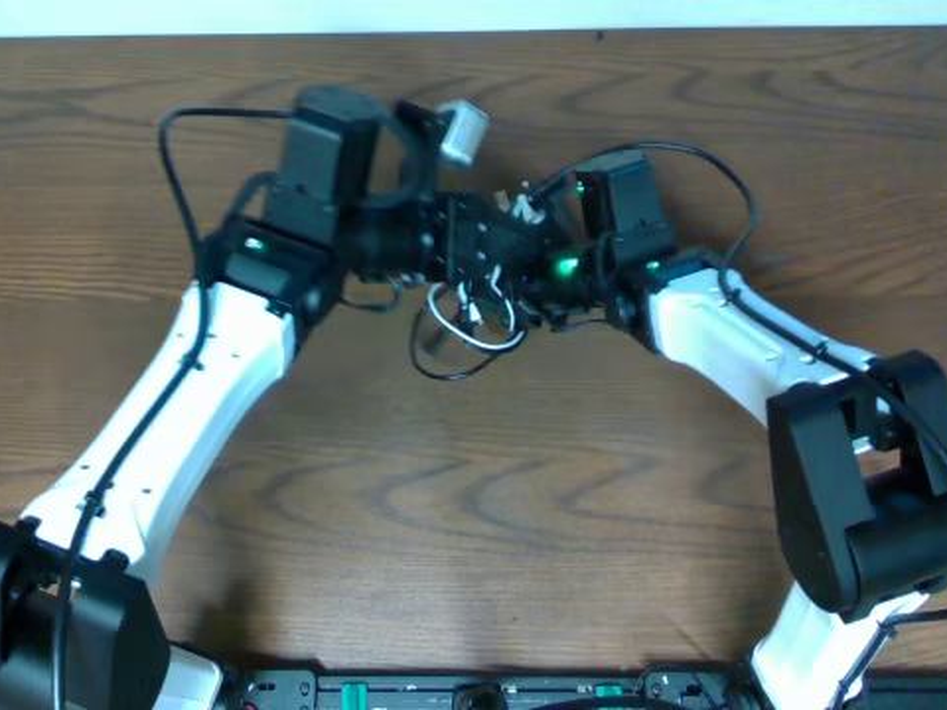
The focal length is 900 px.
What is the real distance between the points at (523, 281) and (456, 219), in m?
0.19
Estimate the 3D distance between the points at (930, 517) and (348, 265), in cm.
36.1
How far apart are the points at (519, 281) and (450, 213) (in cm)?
18.1
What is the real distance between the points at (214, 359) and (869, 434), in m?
0.37
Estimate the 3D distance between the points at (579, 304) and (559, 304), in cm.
1.8
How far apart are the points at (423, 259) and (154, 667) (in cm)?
31.9
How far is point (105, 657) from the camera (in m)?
0.41
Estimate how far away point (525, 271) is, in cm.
78.9
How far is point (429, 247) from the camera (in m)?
0.63
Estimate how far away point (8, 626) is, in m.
0.46
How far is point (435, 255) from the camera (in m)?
0.64
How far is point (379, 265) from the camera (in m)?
0.63
